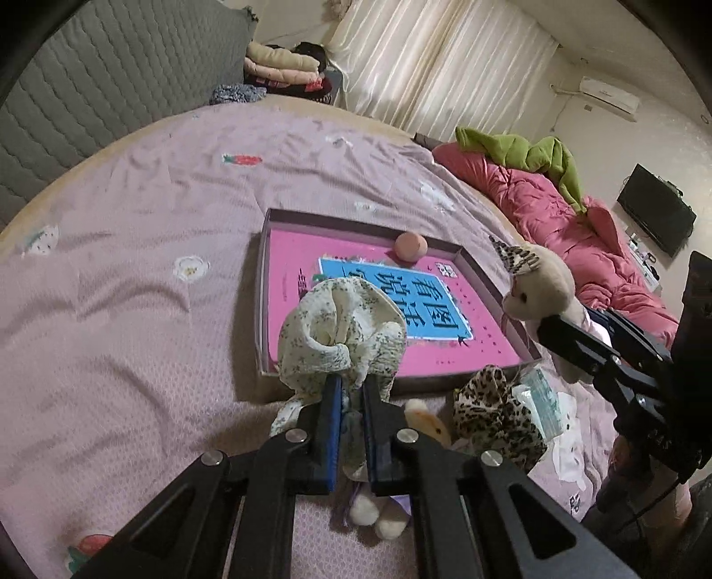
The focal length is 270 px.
Looking at the spot at (256, 460) and the spot at (268, 152), the camera sits closer to the spot at (256, 460).
The spot at (570, 361) sits 11.1 cm from the camera.
From where the picture was taken, the spot at (229, 130) is about 48.8 cm away.
The spot at (185, 260) is at a depth of 22.9 cm.
The spot at (313, 304) appears at a camera distance of 11.4 cm.
The spot at (563, 356) lies at a distance from the spot at (570, 361) of about 0.5 cm.
